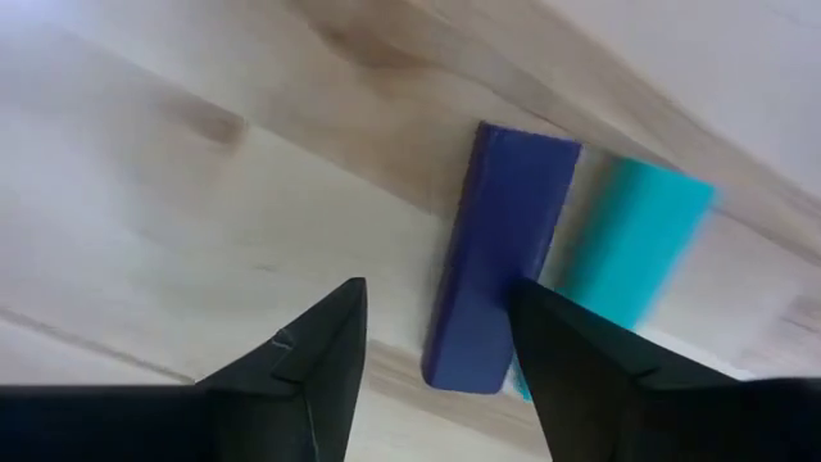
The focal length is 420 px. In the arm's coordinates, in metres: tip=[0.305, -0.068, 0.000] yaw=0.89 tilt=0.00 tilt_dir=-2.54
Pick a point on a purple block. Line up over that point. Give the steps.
Purple block: at (499, 257)
Going straight down, the gripper lands at: (447, 288)
Error right in the picture ≈ 0.013 m
Error up in the picture ≈ 0.009 m
Picture right, in the arm's axes = (cos(yaw), sin(yaw)) = (cos(0.89), sin(0.89)) = (0.629, 0.777)
Picture up, in the arm's axes = (-sin(yaw), cos(yaw)) = (-0.777, 0.629)
Move = error right · picture right + error up · picture up = 0.013 · (0.629, 0.777) + 0.009 · (-0.777, 0.629) = (0.001, 0.016) m
Target = tip + move = (0.305, -0.068) + (0.001, 0.016) = (0.306, -0.052) m
Distance to move = √(0.001² + 0.016²) = 0.016 m
Already lined up (within 0.02 m)? 0.016 < 0.02, so yes
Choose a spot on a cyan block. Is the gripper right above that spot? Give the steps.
Cyan block: at (630, 244)
Going straight down, the gripper lands at: (447, 288)
Error right in the picture ≈ 0.047 m
Error up in the picture ≈ 0.014 m
Picture right, in the arm's axes = (cos(yaw), sin(yaw)) = (cos(0.89), sin(0.89)) = (0.629, 0.777)
Picture up, in the arm's axes = (-sin(yaw), cos(yaw)) = (-0.777, 0.629)
Move = error right · picture right + error up · picture up = 0.047 · (0.629, 0.777) + 0.014 · (-0.777, 0.629) = (0.019, 0.045) m
Target = tip + move = (0.305, -0.068) + (0.019, 0.045) = (0.324, -0.023) m
Distance to move = √(0.019² + 0.045²) = 0.049 m
Lined up (within 0.02 m)? 0.049 ≥ 0.02, so no
